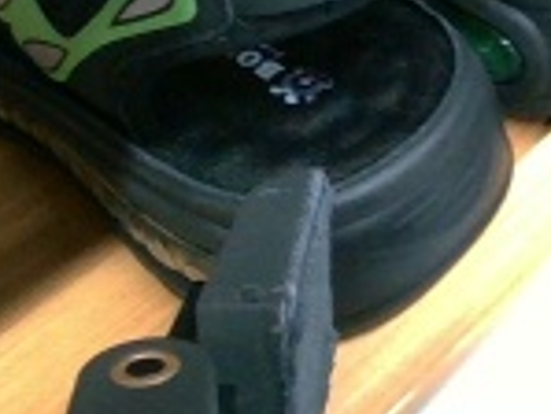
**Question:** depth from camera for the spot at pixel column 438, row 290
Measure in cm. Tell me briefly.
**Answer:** About 14.6 centimeters.

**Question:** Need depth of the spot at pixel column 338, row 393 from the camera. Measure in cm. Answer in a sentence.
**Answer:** It's roughly 13.8 centimeters from the lens.

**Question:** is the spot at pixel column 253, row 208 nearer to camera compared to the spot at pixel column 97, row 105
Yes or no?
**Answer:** yes

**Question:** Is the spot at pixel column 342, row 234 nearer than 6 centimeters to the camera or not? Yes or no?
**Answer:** no

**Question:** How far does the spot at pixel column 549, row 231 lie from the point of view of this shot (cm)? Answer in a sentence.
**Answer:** It's about 14.8 centimeters away.

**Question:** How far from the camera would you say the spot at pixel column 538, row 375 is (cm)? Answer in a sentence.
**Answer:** Its depth is about 14.2 centimeters.

